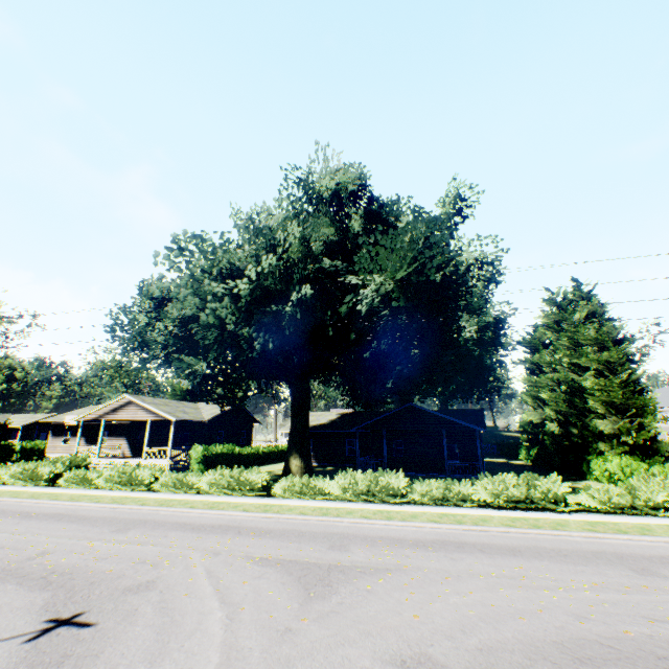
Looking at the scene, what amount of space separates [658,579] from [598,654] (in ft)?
15.1

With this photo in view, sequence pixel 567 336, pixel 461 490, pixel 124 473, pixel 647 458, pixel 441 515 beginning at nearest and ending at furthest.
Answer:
pixel 441 515, pixel 461 490, pixel 124 473, pixel 647 458, pixel 567 336

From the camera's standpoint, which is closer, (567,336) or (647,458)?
(647,458)

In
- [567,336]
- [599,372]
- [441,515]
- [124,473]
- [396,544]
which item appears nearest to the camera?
[396,544]

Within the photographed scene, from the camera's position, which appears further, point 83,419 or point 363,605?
point 83,419

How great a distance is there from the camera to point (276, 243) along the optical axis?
1950 centimetres

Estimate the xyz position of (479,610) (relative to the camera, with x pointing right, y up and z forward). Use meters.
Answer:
(2.85, -5.45, 6.59)

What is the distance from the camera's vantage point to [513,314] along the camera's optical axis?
41406mm

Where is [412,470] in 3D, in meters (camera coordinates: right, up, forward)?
(6.92, -12.12, 29.72)

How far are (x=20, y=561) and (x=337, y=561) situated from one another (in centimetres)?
864

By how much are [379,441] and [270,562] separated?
26219mm

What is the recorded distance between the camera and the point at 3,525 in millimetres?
12680

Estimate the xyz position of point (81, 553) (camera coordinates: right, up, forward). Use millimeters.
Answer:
(-7377, -6373, 9734)

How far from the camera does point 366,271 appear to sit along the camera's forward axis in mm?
21766

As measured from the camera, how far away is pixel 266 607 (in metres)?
6.71

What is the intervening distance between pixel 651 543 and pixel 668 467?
349 inches

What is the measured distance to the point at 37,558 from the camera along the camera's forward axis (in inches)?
368

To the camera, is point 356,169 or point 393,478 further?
point 356,169

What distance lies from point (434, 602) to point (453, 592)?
0.73m

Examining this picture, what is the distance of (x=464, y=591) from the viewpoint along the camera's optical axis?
292 inches

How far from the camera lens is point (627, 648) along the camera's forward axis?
5.45m

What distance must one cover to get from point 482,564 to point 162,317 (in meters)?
20.5

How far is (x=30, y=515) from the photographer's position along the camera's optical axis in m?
14.1
